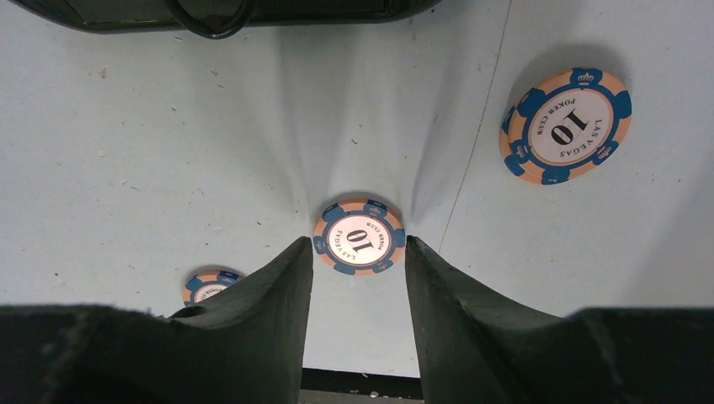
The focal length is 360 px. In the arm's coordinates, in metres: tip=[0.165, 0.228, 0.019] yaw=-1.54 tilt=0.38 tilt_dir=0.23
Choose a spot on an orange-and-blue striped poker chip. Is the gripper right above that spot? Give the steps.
Orange-and-blue striped poker chip: pixel (360, 236)
Going straight down, the gripper lands at: (360, 236)
Offset right in the picture ≈ 0.000 m
Offset up in the picture ≈ 0.000 m
Picture right, in the arm's axes = (cos(yaw), sin(yaw)) = (cos(-1.54), sin(-1.54)) = (0.031, -1.000)
Picture up, in the arm's axes = (-sin(yaw), cos(yaw)) = (1.000, 0.031)
Move = offset right × picture right + offset up × picture up = 0.000 × (0.031, -1.000) + 0.000 × (1.000, 0.031) = (0.000, 0.000) m
Target = tip + move = (0.165, 0.228) + (0.000, 0.000) = (0.165, 0.228) m
Distance to move = √(0.000² + 0.000²) = 0.000 m
Lined up (within 0.02 m)? 0.000 < 0.02, so yes
